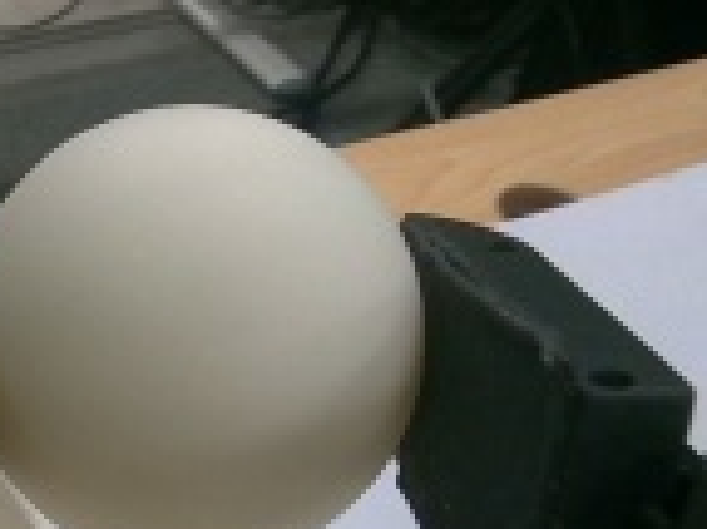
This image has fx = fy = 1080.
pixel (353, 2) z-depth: 227.7 cm.
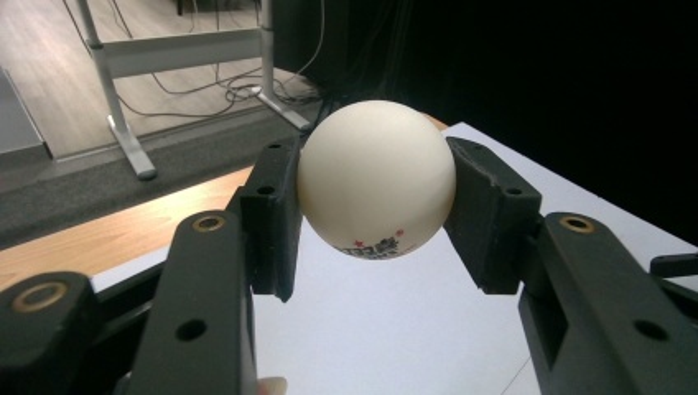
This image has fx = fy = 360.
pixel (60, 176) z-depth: 141.9 cm.
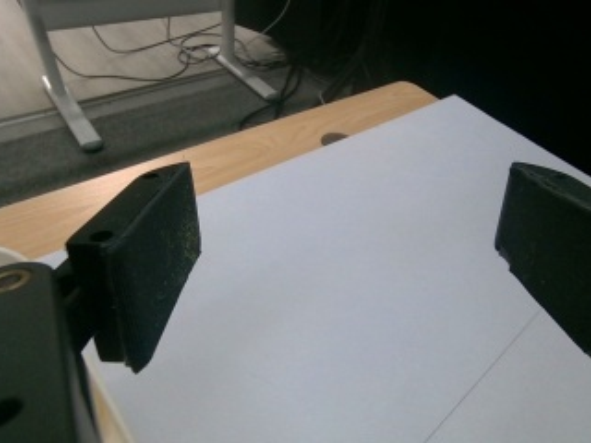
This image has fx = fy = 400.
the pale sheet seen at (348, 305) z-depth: 34.5 cm.
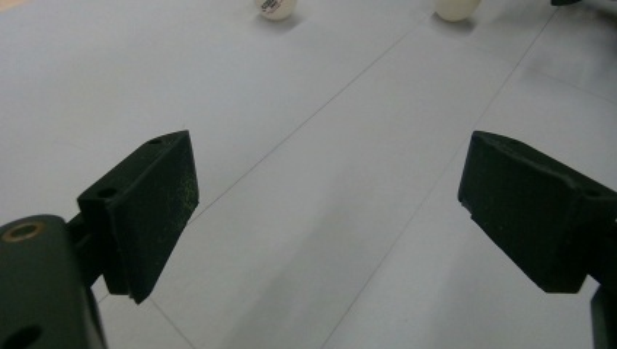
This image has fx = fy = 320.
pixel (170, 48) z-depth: 25.7 cm.
